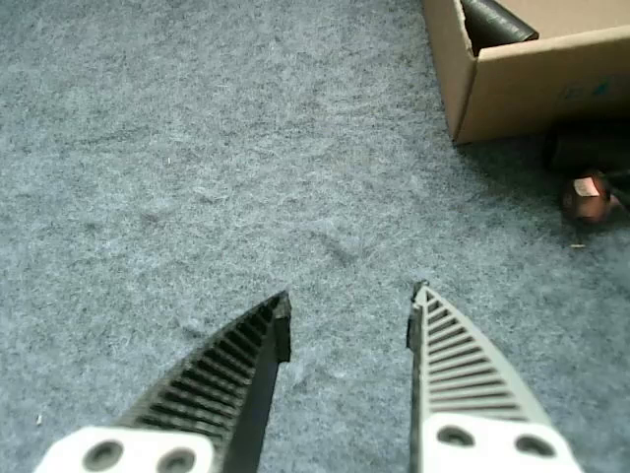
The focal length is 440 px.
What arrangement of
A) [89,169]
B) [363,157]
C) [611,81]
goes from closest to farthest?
[611,81]
[363,157]
[89,169]

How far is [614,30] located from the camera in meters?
0.13

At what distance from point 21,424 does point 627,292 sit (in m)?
0.23

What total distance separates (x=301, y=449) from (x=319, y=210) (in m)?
0.09

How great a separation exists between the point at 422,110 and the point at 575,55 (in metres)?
0.06

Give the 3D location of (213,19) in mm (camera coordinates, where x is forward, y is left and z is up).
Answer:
(226, 51, 109)

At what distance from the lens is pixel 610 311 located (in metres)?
0.15

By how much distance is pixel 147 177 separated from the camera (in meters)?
0.20

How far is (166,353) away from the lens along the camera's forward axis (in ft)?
0.56

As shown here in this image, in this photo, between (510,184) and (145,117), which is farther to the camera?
(145,117)

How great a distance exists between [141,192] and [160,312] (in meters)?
0.06

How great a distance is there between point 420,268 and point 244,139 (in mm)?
96

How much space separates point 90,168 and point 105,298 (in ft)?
0.21

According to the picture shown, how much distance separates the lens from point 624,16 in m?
0.19

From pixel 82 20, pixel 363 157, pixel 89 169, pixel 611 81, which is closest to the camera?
pixel 611 81

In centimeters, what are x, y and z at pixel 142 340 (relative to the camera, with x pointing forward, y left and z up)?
(17.5, 6.8, -4.1)

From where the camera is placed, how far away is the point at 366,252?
172 millimetres

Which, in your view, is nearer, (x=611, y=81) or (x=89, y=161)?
(x=611, y=81)

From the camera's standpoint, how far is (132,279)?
185 millimetres

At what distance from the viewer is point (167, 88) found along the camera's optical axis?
0.22 meters

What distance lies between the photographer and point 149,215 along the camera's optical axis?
19.4 cm

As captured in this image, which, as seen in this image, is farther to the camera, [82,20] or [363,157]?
[82,20]

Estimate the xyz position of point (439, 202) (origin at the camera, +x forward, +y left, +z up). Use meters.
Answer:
(0.174, -0.049, 0.013)
